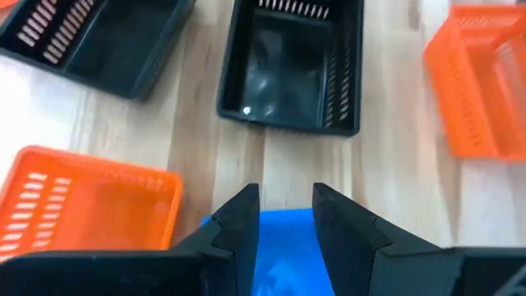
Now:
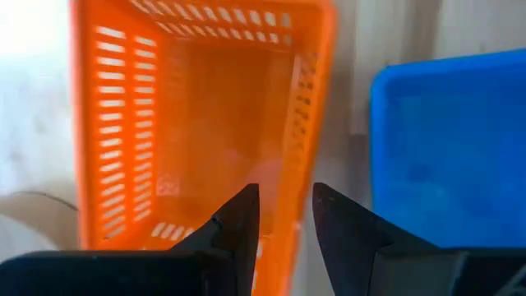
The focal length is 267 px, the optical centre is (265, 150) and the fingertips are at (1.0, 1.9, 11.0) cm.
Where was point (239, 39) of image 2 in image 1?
[132, 185]
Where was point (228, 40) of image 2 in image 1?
[124, 185]
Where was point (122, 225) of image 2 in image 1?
out of view
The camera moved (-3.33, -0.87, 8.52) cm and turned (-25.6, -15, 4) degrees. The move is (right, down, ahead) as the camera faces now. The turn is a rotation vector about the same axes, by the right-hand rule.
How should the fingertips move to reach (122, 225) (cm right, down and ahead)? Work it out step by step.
Same point in image 1: out of view, so can't triangulate
Depth by eye ≈ 15.7 cm
Right of the camera = (x − centre x) × depth / focal length = (122 − 265) × 15.7 / 267 = -8.4 cm
Down from the camera = (y − centre y) × depth / focal length = (225 − 150) × 15.7 / 267 = 4.4 cm
Offset = (right, down, depth) − fingertips = (-8.4, 4.4, 15.7) − (1.0, 1.9, 11.0) = (-9.4, 2.5, 4.7) cm
Is that point where the fingertips would close? no
